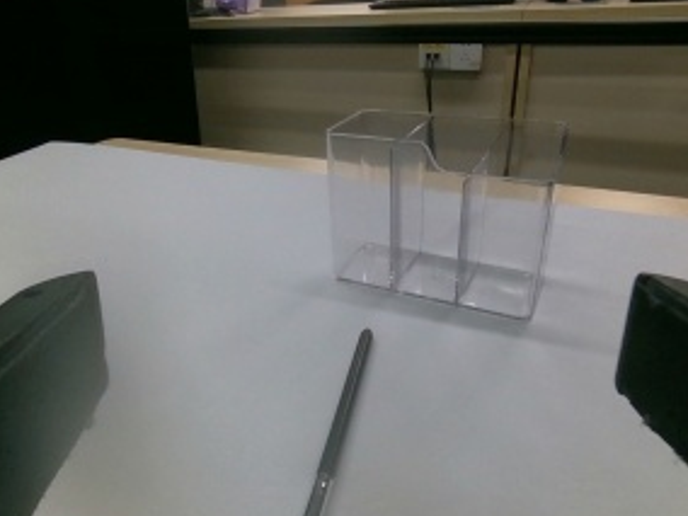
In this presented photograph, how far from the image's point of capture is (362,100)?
164.3 cm

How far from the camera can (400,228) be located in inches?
12.47

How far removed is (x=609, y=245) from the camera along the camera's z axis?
0.386 meters

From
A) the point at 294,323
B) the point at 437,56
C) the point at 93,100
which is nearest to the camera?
the point at 294,323

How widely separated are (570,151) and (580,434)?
1.430m

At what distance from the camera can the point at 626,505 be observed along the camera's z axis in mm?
204

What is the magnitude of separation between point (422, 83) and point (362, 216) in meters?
1.332

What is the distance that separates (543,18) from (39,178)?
0.979 metres

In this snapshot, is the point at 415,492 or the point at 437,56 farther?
the point at 437,56

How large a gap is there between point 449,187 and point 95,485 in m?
0.223

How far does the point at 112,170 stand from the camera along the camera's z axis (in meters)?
0.576

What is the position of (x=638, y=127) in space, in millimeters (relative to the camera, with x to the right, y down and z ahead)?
(768, -343, 1416)

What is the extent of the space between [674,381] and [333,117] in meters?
1.697

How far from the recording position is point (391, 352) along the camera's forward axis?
288 millimetres

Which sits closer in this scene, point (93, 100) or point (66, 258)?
point (66, 258)

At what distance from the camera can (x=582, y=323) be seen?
0.306m

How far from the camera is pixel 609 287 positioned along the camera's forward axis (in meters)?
0.339

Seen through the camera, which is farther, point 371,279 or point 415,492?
point 371,279

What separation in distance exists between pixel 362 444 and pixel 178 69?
1.429 m

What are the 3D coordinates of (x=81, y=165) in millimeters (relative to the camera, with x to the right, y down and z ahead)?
(-309, -108, 598)

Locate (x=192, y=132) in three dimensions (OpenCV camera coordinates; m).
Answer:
(-0.450, -0.375, 1.534)

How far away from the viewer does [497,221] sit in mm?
288

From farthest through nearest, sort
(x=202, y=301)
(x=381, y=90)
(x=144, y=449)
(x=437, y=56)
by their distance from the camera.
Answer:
1. (x=381, y=90)
2. (x=437, y=56)
3. (x=202, y=301)
4. (x=144, y=449)
